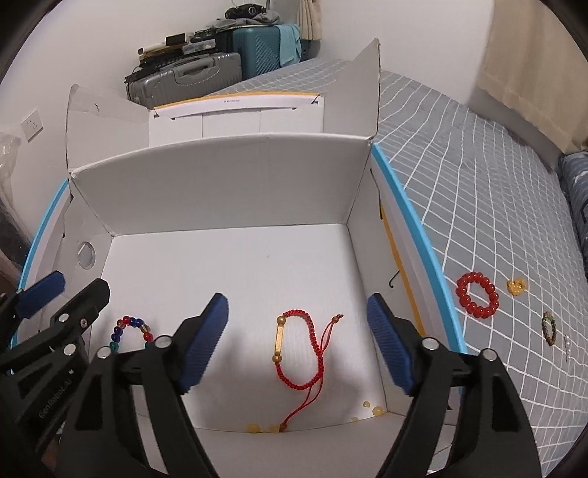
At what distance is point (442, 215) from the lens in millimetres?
318

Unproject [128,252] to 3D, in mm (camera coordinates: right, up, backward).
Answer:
(-221, -17, -231)

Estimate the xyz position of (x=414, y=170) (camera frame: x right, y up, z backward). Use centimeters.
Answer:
(22.6, 13.5, -39.3)

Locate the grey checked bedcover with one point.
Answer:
(496, 184)

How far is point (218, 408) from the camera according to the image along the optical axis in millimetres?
150

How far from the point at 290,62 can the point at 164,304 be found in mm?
1179

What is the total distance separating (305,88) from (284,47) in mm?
408

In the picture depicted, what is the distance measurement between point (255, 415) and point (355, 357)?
0.107 meters

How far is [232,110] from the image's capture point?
35.5 centimetres

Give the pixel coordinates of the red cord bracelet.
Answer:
[299, 349]

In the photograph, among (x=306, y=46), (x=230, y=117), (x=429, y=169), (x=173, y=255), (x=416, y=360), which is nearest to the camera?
(x=416, y=360)

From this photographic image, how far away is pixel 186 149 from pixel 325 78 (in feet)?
2.792

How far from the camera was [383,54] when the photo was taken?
2.592 ft

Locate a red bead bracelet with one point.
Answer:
(476, 295)

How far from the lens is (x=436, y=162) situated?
0.437 metres

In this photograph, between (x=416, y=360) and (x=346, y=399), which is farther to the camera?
(x=346, y=399)

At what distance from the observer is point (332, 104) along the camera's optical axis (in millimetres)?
323

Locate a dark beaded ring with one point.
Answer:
(548, 328)

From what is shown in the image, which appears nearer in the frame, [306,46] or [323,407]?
[323,407]

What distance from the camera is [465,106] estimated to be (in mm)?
706

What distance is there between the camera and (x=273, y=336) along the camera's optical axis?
0.641ft
